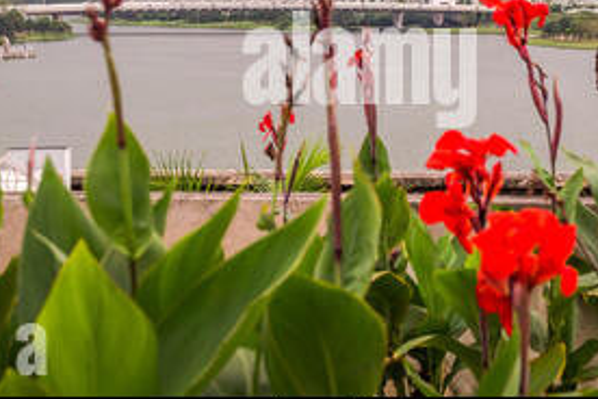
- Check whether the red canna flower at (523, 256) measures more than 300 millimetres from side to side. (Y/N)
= N
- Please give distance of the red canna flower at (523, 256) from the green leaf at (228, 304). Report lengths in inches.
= 15.6
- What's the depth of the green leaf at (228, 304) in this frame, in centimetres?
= 154.4
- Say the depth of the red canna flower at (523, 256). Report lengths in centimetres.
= 144.0
